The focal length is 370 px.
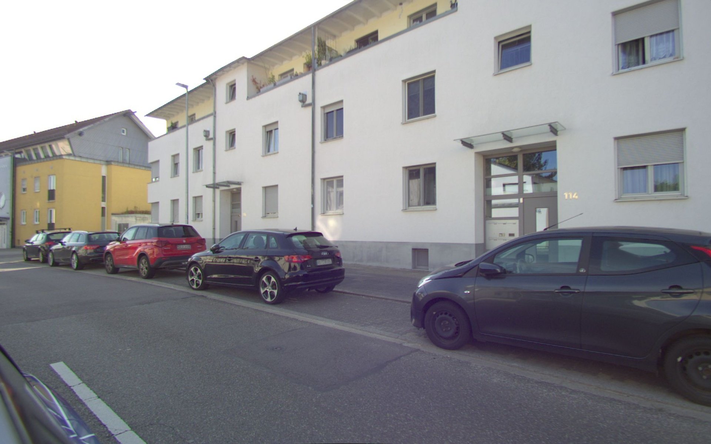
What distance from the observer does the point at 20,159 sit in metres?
35.5

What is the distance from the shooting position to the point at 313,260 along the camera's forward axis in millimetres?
7069

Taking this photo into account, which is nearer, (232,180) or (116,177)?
(232,180)

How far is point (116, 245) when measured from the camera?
1177cm

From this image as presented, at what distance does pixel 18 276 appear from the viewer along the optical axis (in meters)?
11.7

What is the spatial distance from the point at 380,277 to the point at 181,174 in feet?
56.3

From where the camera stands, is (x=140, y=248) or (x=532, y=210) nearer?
(x=532, y=210)

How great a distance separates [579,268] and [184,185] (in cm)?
2208

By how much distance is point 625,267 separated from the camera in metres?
3.36

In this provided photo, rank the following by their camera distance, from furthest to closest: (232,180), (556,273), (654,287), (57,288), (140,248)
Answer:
(232,180) → (140,248) → (57,288) → (556,273) → (654,287)

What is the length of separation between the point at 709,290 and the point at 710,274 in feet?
0.41

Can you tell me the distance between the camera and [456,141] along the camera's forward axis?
1051 cm

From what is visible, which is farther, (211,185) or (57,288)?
(211,185)

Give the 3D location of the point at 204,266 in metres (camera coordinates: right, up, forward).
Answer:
(-3.29, -1.00, 8.33)

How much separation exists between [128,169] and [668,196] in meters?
39.0

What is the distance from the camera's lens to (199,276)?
8605 millimetres

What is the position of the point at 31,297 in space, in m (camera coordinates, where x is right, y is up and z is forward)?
(-6.63, -1.55, 7.69)

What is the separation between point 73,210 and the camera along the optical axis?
3136 cm

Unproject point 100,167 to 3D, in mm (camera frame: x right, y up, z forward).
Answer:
(-22553, 4677, 33364)

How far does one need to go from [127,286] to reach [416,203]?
838 centimetres

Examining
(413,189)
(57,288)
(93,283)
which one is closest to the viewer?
(57,288)

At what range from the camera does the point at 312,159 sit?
47.1 feet

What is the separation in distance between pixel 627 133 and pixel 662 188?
134 centimetres
